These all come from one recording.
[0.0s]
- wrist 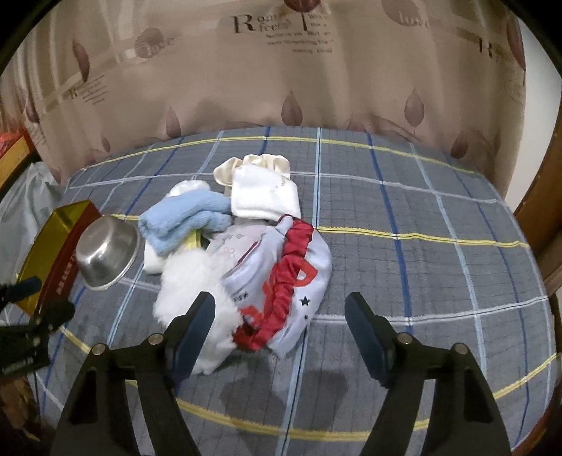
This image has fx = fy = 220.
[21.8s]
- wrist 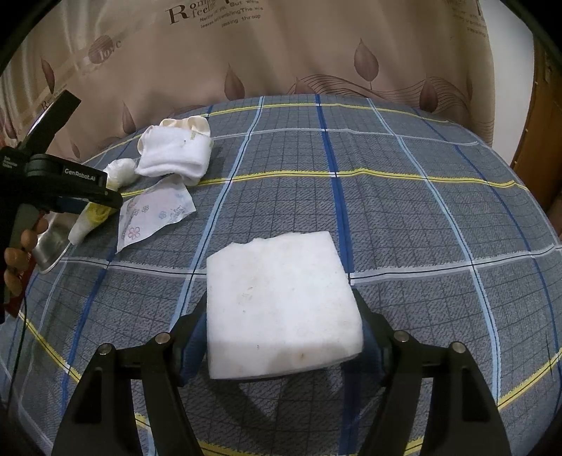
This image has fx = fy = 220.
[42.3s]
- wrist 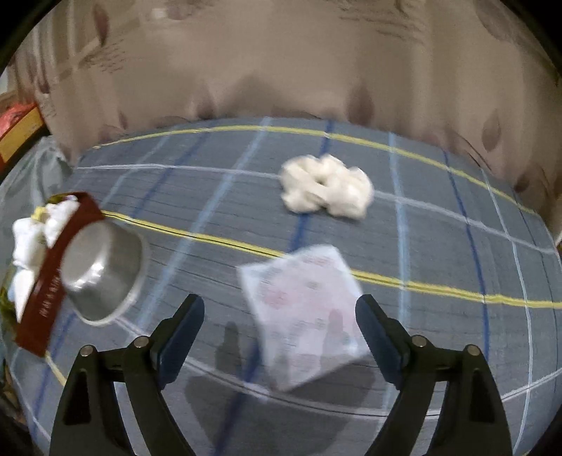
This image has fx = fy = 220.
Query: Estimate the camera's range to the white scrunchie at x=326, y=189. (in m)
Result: 0.189 meters
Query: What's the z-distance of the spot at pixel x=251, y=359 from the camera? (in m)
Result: 0.132 meters
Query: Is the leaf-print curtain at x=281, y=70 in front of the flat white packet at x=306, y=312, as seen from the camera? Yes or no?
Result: No
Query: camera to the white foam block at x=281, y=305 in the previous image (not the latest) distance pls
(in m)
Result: 0.091 meters
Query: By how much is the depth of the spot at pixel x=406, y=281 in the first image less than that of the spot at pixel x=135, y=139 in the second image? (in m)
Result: 0.168 meters
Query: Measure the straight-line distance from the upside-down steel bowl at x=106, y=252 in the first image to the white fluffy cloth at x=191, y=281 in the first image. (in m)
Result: 0.176 meters
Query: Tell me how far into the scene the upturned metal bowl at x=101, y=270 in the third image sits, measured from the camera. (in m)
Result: 0.142 meters
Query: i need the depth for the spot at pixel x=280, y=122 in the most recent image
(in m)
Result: 0.319 meters
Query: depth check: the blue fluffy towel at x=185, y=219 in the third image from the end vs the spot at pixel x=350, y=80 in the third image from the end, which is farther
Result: The spot at pixel x=350, y=80 in the third image from the end
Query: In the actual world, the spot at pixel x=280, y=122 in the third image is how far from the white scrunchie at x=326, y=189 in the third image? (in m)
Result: 0.199 meters
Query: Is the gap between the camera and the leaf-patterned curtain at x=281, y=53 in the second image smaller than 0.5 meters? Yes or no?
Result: Yes
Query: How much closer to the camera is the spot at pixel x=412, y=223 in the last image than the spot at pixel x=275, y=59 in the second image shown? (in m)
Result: 0.100 meters
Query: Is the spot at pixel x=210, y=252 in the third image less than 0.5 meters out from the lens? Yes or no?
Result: Yes
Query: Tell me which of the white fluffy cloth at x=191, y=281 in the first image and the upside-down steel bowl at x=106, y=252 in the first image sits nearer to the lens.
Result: The white fluffy cloth
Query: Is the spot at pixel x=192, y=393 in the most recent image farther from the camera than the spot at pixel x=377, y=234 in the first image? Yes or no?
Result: No
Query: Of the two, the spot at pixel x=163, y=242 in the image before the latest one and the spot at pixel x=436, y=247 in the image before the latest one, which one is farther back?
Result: The spot at pixel x=163, y=242 in the image before the latest one
